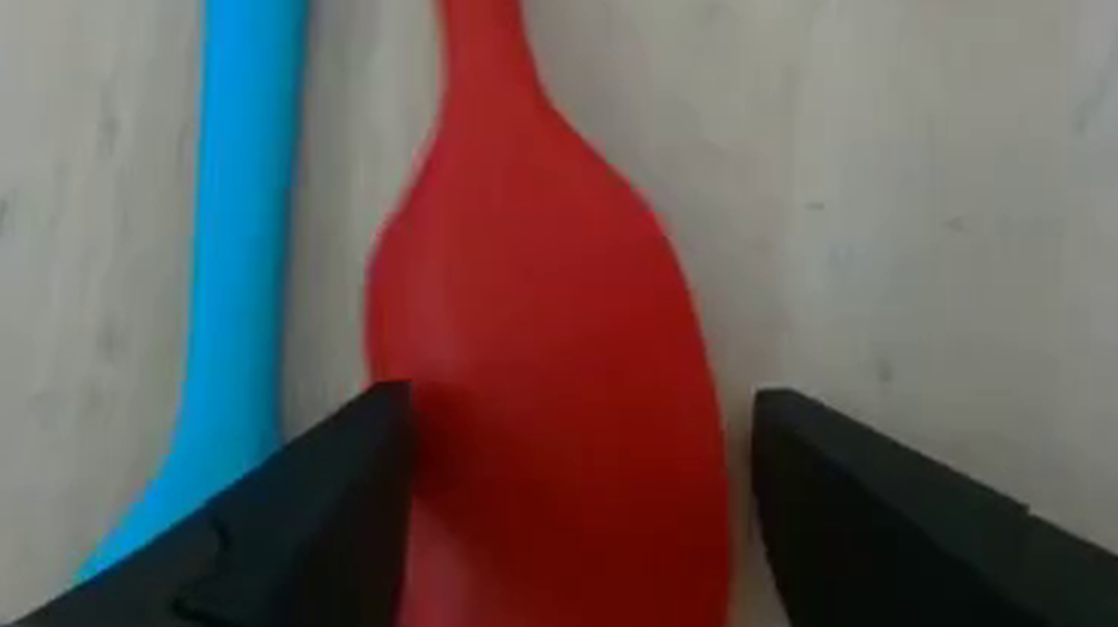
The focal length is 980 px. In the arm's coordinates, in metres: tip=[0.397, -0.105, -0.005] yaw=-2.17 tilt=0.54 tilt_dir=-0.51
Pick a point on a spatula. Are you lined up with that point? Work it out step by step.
Spatula: at (531, 386)
Spot straight below the gripper: (583, 429)
Gap right in the picture: about -0.006 m
Gap up in the picture: about 0.003 m
Picture right, in the arm's axes = (cos(yaw), sin(yaw)) = (cos(-2.17), sin(-2.17)) = (-0.564, -0.826)
Picture up, in the arm's axes = (-sin(yaw), cos(yaw)) = (0.826, -0.564)
Move = gap right * picture right + gap up * picture up = -0.006 * (-0.564, -0.826) + 0.003 * (0.826, -0.564) = (0.006, 0.003) m
Goal = tip + move = (0.397, -0.105) + (0.006, 0.003) = (0.403, -0.102) m
Length of the move = sqrt(0.006^2 + 0.003^2) = 0.007 m
Lined up (within 0.02 m)? 0.007 < 0.02, so yes
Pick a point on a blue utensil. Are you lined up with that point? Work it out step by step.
Blue utensil: at (243, 159)
Spot straight below the gripper: (583, 429)
Gap right in the picture: about -0.033 m
Gap up in the picture: about 0.026 m
Picture right, in the arm's axes = (cos(yaw), sin(yaw)) = (cos(-2.17), sin(-2.17)) = (-0.564, -0.826)
Picture up, in the arm's axes = (-sin(yaw), cos(yaw)) = (0.826, -0.564)
Move = gap right * picture right + gap up * picture up = -0.033 * (-0.564, -0.826) + 0.026 * (0.826, -0.564) = (0.040, 0.013) m
Goal = tip + move = (0.397, -0.105) + (0.040, 0.013) = (0.437, -0.092) m
Length of the move = sqrt(0.040^2 + 0.013^2) = 0.042 m
Lined up (within 0.02 m)? 0.042 >= 0.02, so no
